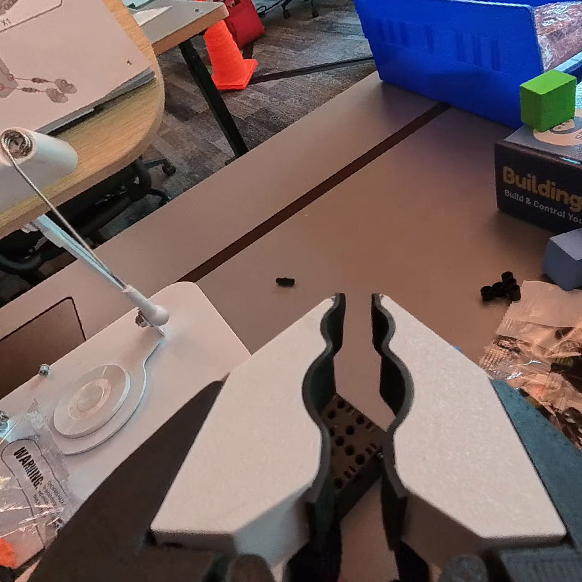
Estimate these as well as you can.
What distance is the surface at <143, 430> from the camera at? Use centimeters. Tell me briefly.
The distance between the lens and the surface at <143, 430> is 30.3 centimeters.
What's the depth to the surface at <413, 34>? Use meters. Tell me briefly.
The distance from the camera to the surface at <413, 34> is 0.447 meters.
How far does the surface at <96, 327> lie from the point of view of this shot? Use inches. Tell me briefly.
From the lens, the surface at <96, 327> is about 16.8 inches away.
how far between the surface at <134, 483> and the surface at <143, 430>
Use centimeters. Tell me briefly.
The surface at <134, 483> and the surface at <143, 430> sit about 25.1 centimeters from each other.
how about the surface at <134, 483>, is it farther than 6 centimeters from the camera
yes
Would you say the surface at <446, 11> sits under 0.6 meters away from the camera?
yes
